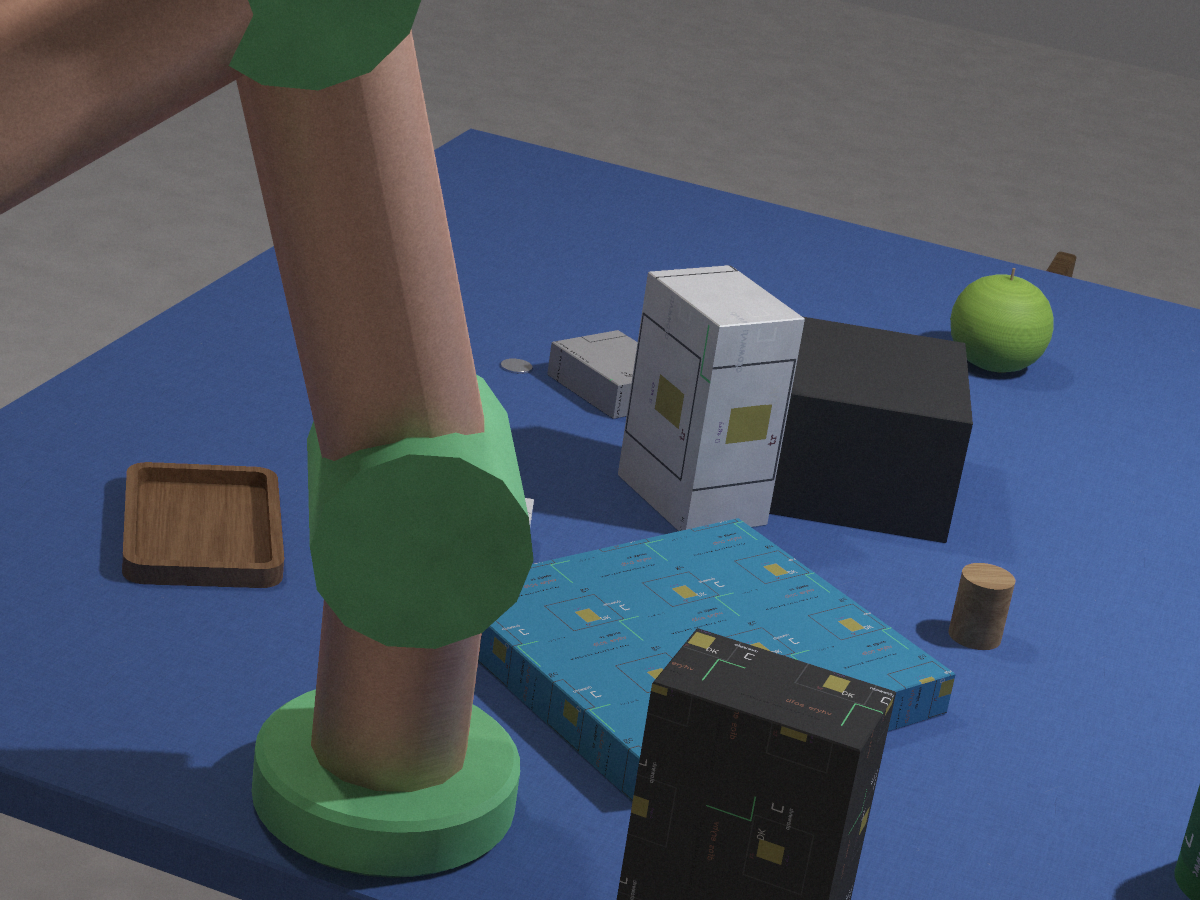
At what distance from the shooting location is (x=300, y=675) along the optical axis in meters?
1.325

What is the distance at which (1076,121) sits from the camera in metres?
5.197

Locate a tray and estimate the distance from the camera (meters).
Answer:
[202, 526], 1.464 meters

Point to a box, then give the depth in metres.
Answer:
(709, 396), 1.499 metres

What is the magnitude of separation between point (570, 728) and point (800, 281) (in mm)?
811

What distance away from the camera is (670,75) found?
16.741ft

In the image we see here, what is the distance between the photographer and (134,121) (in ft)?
3.142

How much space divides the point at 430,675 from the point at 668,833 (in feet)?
0.491

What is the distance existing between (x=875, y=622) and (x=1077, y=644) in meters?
0.158

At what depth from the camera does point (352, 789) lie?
1.168 m

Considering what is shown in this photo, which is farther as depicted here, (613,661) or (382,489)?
(613,661)

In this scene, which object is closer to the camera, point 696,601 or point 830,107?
point 696,601

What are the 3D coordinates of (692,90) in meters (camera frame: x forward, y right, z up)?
(5.019, 0.205, 0.795)

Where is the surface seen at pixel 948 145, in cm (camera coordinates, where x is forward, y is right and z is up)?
(489.7, 75.2, 65.7)

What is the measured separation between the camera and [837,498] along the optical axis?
158.2cm

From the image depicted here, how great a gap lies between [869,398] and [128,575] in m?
0.516

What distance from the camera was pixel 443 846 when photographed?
1160 mm

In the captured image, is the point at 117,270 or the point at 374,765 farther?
the point at 117,270

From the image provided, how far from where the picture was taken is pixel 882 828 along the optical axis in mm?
1261
